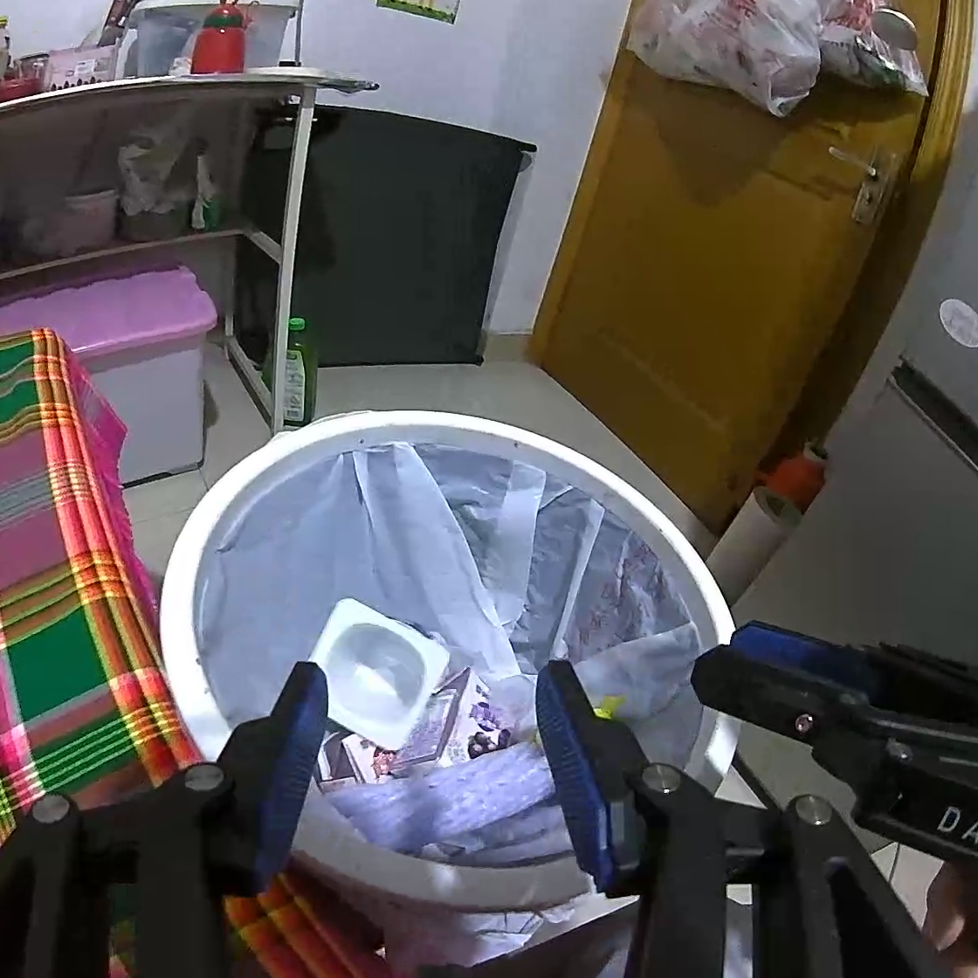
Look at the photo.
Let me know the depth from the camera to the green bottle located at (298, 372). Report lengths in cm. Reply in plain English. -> Seen from the camera, the green bottle located at (298, 372) lies at a depth of 103 cm.
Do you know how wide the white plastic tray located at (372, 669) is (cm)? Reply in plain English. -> Width-wise, the white plastic tray located at (372, 669) comes in at 6 cm.
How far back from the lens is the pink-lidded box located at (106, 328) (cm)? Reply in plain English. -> In this image, the depth of the pink-lidded box located at (106, 328) is roughly 70 cm.
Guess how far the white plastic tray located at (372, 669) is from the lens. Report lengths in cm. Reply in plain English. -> The estimated depth of the white plastic tray located at (372, 669) from the camera is 26 cm.
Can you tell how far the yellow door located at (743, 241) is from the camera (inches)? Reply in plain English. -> Relative to the camera, the yellow door located at (743, 241) sits at a depth of 35 in.
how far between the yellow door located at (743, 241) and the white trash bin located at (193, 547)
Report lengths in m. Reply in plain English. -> The 3D distance between the yellow door located at (743, 241) and the white trash bin located at (193, 547) comes to 1.23 m.
